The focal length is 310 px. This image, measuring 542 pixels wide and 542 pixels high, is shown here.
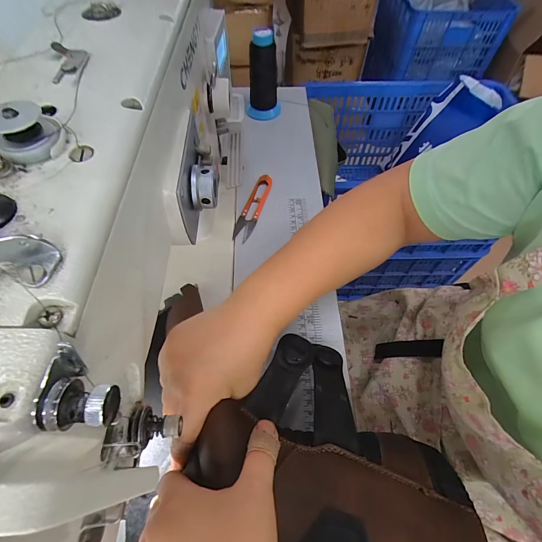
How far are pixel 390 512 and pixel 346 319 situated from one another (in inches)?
14.15

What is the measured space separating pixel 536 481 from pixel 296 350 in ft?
0.66

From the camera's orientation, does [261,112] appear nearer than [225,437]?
No

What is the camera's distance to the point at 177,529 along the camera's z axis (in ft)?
0.57

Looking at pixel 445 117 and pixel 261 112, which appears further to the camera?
pixel 445 117

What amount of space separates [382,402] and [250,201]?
14.68 inches

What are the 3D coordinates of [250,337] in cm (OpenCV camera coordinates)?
(-1.6, 5.4, 25.0)

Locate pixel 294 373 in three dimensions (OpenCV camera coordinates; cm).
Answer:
(2.2, 9.3, 27.8)

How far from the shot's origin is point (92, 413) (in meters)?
0.10

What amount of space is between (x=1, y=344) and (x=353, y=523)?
0.22m

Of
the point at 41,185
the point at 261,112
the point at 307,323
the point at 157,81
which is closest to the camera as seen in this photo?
the point at 41,185

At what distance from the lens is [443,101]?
2.825 ft

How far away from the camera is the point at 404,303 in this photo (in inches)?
21.30

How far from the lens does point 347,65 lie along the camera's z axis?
1629 mm

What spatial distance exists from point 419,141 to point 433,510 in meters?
0.98

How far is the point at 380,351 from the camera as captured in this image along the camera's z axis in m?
0.49

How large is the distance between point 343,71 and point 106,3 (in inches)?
68.97

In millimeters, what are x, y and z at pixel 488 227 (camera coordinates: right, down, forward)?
(188, -37, 264)

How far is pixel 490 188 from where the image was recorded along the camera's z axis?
0.25m

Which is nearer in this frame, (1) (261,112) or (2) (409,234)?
(2) (409,234)

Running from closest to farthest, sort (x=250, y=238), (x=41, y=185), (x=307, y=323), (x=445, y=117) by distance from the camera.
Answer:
1. (x=41, y=185)
2. (x=307, y=323)
3. (x=250, y=238)
4. (x=445, y=117)

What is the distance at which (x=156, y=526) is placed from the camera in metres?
0.18

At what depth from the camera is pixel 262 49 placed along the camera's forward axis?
46.0cm
